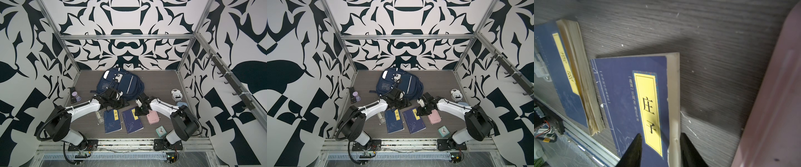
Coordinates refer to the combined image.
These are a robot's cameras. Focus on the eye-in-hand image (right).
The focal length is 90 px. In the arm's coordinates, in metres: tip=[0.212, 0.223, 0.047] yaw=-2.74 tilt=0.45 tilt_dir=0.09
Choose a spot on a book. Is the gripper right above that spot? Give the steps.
Book: pixel (626, 101)
Where the gripper would land: (664, 130)
Error right in the picture ≈ -0.057 m
Error up in the picture ≈ 0.018 m
Picture right, in the arm's axes = (cos(yaw), sin(yaw)) = (cos(-2.74), sin(-2.74)) = (-0.920, -0.391)
Picture up, in the arm's axes = (-sin(yaw), cos(yaw)) = (0.391, -0.920)
Move = error right × picture right + error up × picture up = -0.057 × (-0.920, -0.391) + 0.018 × (0.391, -0.920) = (0.059, 0.006) m
New position = tip + move = (0.212, 0.223) + (0.059, 0.006) = (0.271, 0.229) m
Length of the move = √(0.059² + 0.006²) = 0.059 m
Lined up (within 0.02 m)? 0.059 ≥ 0.02, so no
